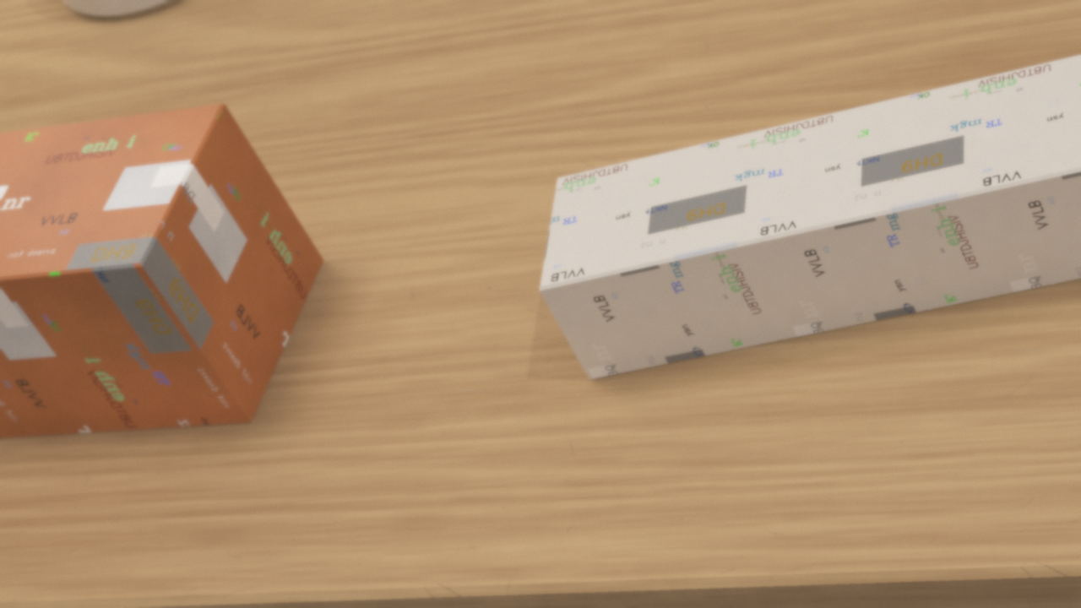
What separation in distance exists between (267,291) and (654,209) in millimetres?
142

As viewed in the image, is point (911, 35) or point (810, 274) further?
point (911, 35)

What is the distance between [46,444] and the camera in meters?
0.826

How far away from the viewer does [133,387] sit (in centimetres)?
79.5

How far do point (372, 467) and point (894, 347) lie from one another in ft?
0.512

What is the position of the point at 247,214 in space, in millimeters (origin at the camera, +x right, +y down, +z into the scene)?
(-89, -27, 798)

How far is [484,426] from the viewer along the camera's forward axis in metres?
0.749

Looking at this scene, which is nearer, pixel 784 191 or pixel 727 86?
pixel 784 191

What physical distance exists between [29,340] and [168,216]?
0.216ft

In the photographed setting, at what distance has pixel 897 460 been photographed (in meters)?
0.677

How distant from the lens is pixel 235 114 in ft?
3.004

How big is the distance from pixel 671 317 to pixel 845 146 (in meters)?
0.067

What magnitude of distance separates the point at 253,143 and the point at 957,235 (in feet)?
0.974

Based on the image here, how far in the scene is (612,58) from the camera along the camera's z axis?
0.850 m

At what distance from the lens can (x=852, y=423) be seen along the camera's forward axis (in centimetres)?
69.2

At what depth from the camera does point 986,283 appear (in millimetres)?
700

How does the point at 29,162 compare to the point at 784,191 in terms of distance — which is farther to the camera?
the point at 29,162

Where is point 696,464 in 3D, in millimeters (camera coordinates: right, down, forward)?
(42, 43, 705)

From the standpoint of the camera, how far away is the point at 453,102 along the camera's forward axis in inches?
34.17

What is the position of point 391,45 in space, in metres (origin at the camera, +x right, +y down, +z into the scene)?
(-0.051, -0.089, 0.907)

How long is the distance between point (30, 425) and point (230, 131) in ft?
0.383
